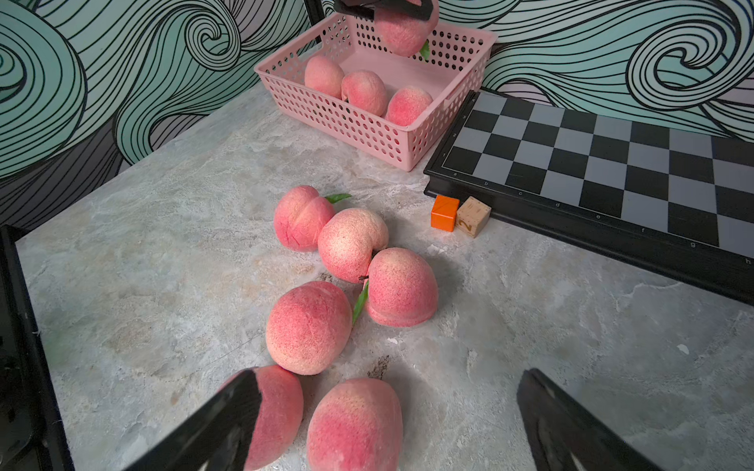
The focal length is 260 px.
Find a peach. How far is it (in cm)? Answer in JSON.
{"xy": [354, 435], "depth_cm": 19.1}
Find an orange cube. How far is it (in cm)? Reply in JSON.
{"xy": [446, 205], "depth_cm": 32.5}
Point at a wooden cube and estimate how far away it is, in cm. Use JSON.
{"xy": [472, 216], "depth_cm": 31.2}
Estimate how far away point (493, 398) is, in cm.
24.4
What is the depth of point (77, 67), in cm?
43.8
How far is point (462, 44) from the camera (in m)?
0.454
